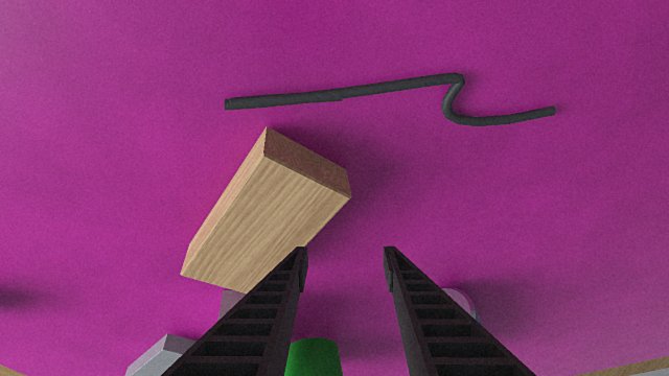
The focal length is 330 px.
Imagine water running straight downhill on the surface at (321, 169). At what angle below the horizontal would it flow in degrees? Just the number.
90
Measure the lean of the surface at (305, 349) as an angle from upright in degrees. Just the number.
5
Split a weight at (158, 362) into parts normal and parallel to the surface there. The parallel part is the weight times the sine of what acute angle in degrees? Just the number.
1
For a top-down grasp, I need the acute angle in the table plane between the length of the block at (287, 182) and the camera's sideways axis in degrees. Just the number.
54
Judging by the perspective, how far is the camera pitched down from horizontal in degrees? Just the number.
50
